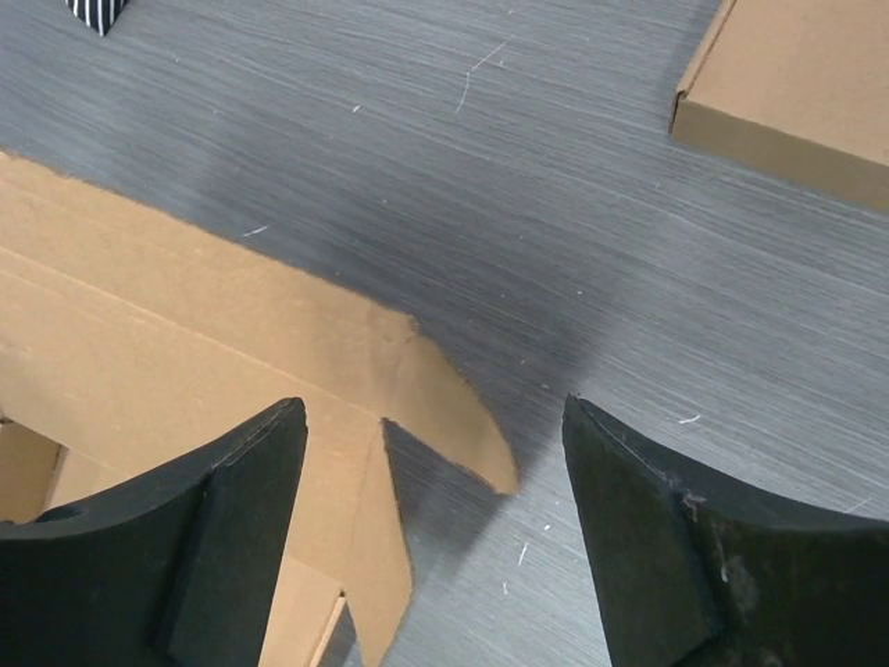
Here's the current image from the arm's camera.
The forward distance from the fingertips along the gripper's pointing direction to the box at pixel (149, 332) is 60 millimetres.
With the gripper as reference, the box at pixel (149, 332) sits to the left.
